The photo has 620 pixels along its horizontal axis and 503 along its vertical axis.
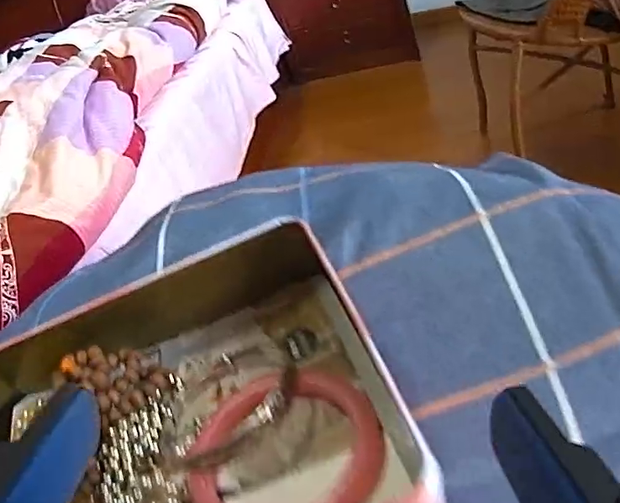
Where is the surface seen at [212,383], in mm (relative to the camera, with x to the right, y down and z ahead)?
(-45, 61, 231)

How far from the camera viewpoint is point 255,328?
9.76 inches

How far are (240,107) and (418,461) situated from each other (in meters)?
1.373

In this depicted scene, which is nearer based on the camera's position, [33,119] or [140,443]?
[140,443]

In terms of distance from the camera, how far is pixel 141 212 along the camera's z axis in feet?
2.841

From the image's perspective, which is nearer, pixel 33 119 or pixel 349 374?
pixel 349 374

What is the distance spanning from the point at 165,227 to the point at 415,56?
1853 millimetres

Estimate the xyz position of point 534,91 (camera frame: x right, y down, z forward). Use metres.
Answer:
(0.720, -0.505, 1.478)

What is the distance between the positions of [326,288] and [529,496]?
6.55 inches

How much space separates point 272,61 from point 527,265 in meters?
1.664

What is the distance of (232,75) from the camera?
1.395 m

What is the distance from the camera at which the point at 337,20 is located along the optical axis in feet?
6.080

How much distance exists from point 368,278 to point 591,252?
107 millimetres

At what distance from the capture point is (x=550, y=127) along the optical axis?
132.2cm

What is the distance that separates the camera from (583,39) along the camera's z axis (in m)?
0.853

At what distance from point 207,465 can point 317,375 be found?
5.9 cm

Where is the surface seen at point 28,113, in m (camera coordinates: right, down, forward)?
(-0.500, -0.246, 0.797)

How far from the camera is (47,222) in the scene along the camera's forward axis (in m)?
0.614

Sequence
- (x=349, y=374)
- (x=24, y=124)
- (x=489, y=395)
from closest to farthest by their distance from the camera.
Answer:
(x=489, y=395), (x=349, y=374), (x=24, y=124)

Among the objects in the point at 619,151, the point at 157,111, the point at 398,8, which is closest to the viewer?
the point at 157,111

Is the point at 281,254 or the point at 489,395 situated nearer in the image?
the point at 489,395

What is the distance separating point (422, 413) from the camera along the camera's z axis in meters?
0.189

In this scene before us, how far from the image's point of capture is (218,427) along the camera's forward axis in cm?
20.6
